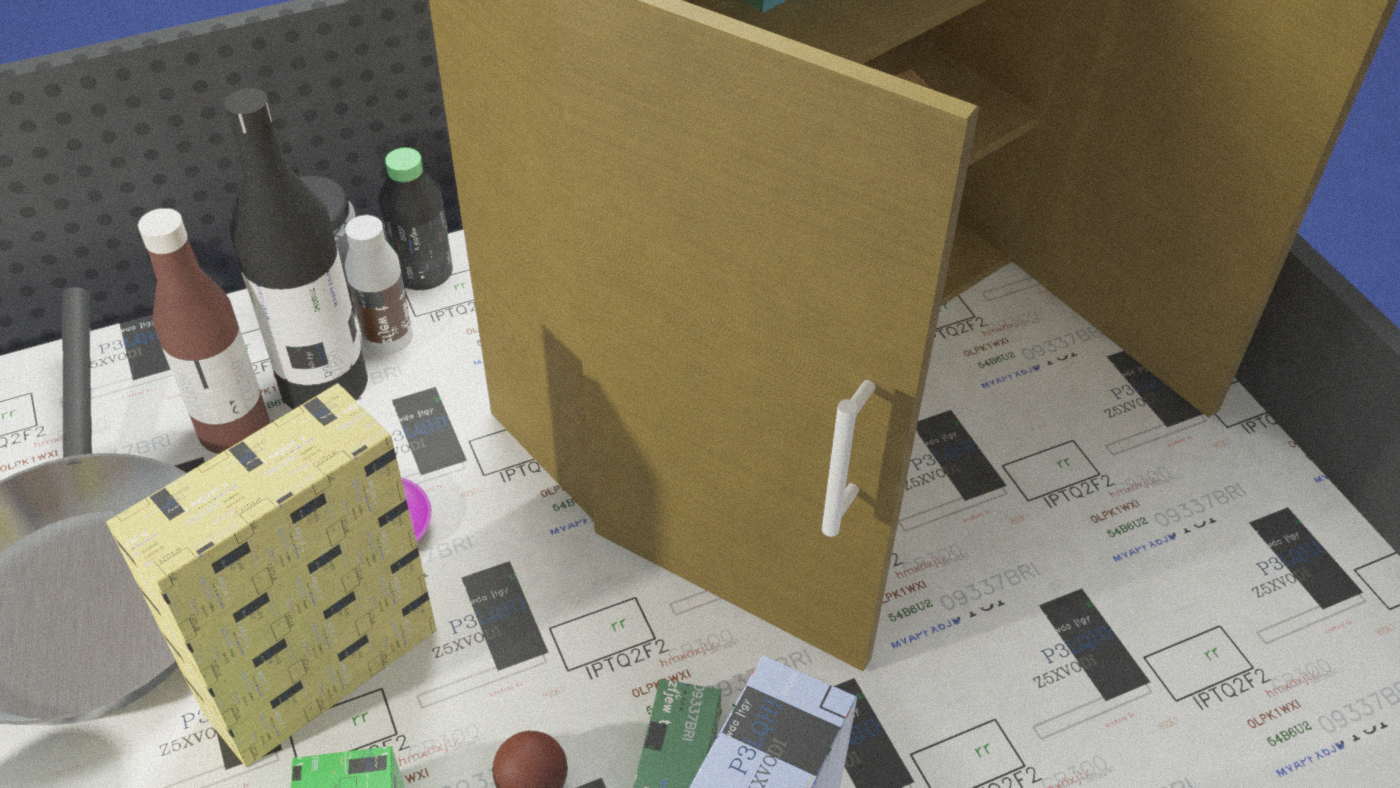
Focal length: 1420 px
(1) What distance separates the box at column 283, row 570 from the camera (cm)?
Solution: ~90.5 cm
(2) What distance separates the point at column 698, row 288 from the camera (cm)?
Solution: ~86.7 cm
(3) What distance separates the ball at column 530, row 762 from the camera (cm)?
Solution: ~95.3 cm
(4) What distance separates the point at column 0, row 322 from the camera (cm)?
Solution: ~133.5 cm
